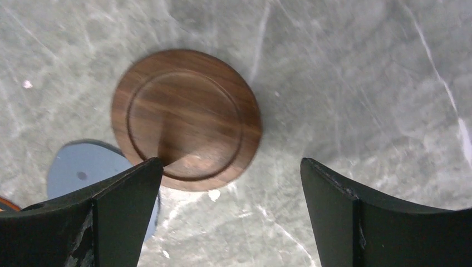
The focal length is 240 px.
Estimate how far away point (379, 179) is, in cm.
15.5
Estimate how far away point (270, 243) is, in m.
0.183
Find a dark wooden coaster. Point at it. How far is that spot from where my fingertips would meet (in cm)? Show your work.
Where the fingertips would meet: at (231, 162), depth ~ 14.9 cm
Dark wooden coaster: at (186, 114), depth ~ 14.2 cm
Ahead = object depth - fingertip depth = 14.2 - 14.9 = -0.7 cm
Right of the fingertips ~ -2.6 cm
Down from the fingertips ~ -2.9 cm
Straight-line distance = sqrt(ahead**2 + right**2 + down**2) = sqrt((-0.7)**2 + (-2.6)**2 + (-2.9)**2) = 4.0 cm
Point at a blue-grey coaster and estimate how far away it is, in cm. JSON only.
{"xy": [89, 161], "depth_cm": 16.2}
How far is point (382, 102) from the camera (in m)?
0.135
